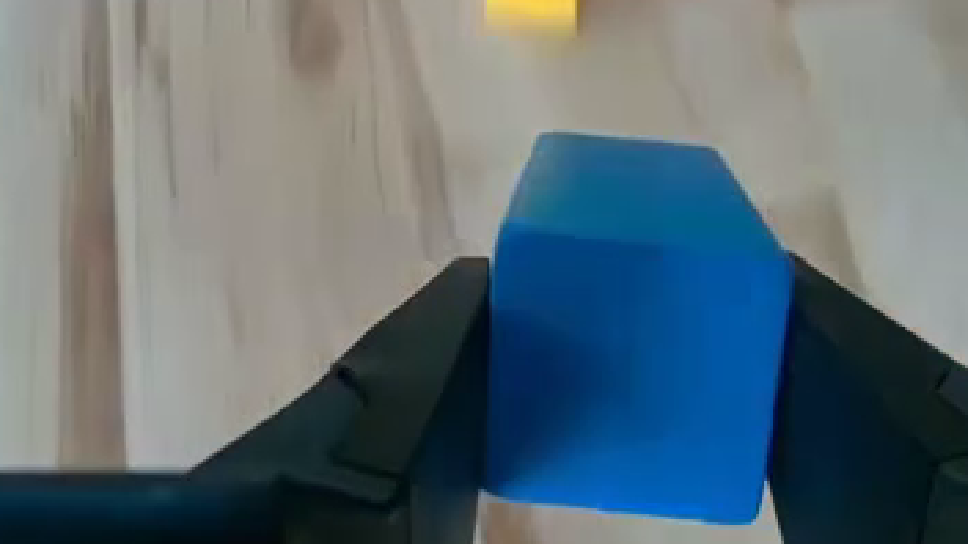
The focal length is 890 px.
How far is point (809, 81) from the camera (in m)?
0.292
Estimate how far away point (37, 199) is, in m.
0.269
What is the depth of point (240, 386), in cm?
24.7
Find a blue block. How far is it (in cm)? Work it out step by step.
Location: (644, 276)
Opposite edges: (494, 311), (781, 342)
Apparent span = √((781 - 494)² + (342 - 311)²) = 289 px
Physical span ≈ 2.9 cm
Distance from the camera = focal length × physical span / apparent span = 890 × 2.9 / 289 = 8.9 cm
